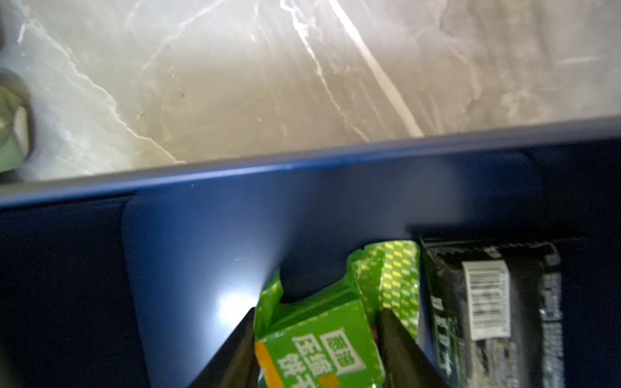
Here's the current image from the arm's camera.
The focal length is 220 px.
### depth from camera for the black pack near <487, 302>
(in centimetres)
roughly 7.9cm

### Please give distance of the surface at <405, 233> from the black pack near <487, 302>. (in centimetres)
roughly 3.5cm

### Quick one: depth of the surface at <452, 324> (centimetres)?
roughly 8.3cm

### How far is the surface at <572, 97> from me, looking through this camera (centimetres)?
roughly 9.0cm

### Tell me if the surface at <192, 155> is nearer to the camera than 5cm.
no

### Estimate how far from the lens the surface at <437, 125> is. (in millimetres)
roughly 93mm

